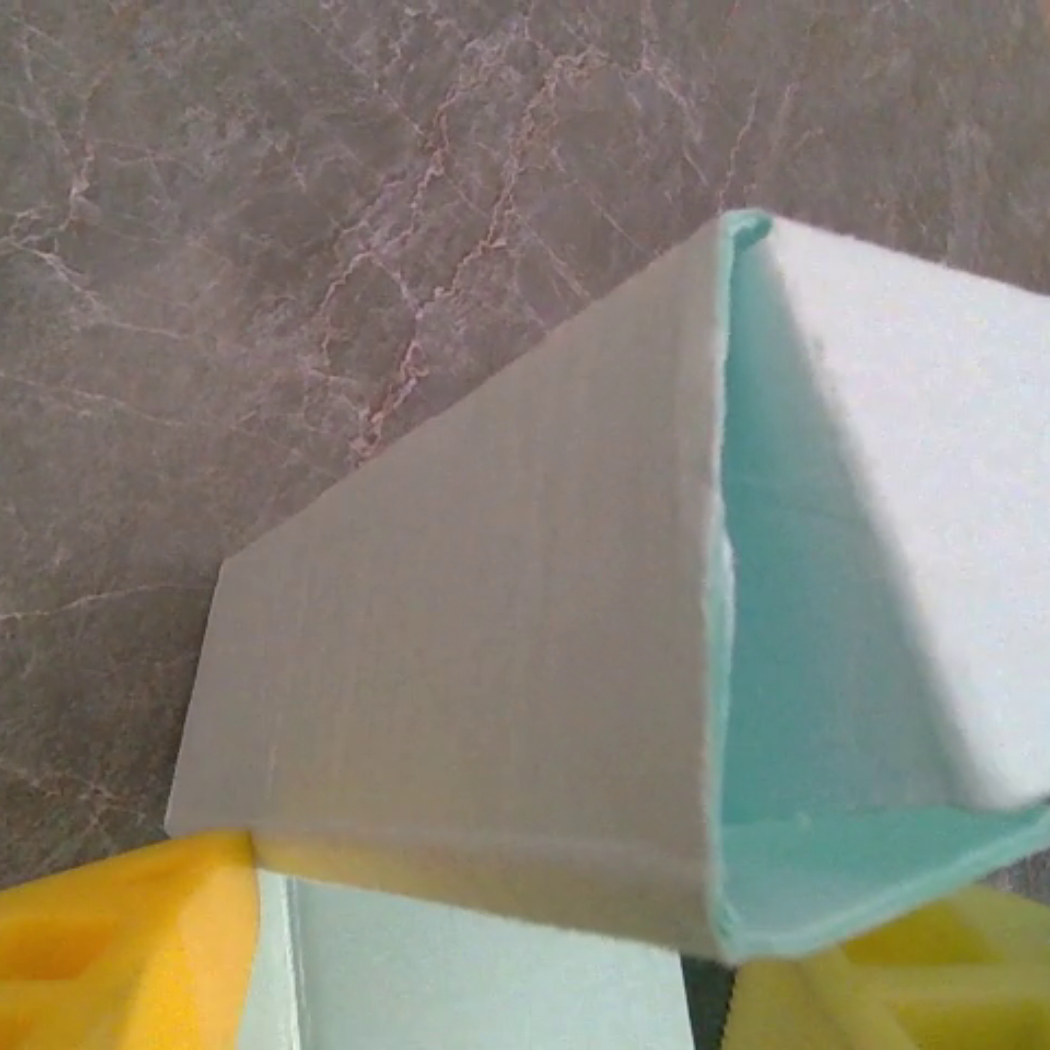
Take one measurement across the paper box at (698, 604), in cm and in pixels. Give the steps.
Real size ~ 4.6 cm
Endpoints: (632, 936), (776, 219)
Size in the image = sqrt((776 - 632)**2 + (936 - 219)**2) = 731 px
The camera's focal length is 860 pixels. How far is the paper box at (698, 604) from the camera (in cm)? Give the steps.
Distance from the camera = focal length * real size / size in the image = 860 * 4.6 / 731 = 5.4 cm
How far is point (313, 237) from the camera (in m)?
0.15
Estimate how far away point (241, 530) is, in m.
0.14
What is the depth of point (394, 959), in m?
0.14
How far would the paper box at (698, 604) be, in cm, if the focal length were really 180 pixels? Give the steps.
Distance from the camera = focal length * real size / size in the image = 180 * 4.6 / 731 = 1.1 cm
